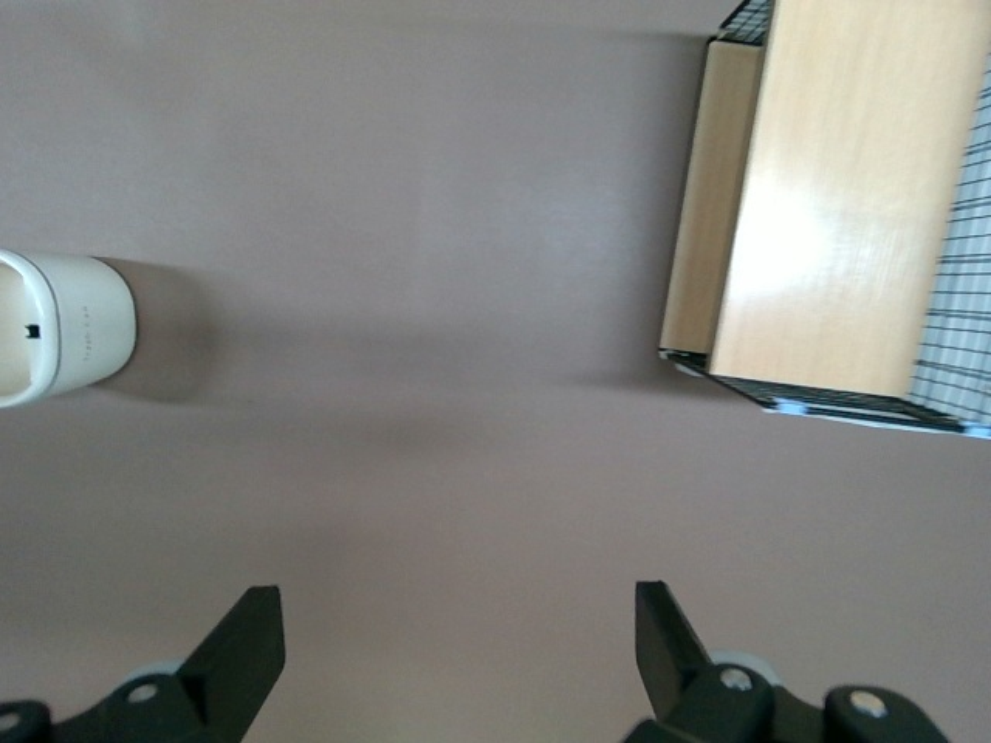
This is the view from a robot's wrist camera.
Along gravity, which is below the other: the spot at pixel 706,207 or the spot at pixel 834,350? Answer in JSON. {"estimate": "spot at pixel 706,207"}
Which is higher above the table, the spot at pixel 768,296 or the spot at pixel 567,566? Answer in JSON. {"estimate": "spot at pixel 768,296"}
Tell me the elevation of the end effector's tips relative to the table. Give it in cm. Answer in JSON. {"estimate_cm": 45.8}
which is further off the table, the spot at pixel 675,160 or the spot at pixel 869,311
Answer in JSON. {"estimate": "spot at pixel 869,311"}
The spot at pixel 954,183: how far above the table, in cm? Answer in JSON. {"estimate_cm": 16.3}
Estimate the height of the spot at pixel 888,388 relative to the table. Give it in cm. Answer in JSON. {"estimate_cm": 16.2}
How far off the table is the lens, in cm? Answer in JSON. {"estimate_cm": 60.1}
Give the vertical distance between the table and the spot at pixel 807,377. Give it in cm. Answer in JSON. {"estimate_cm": 16.2}
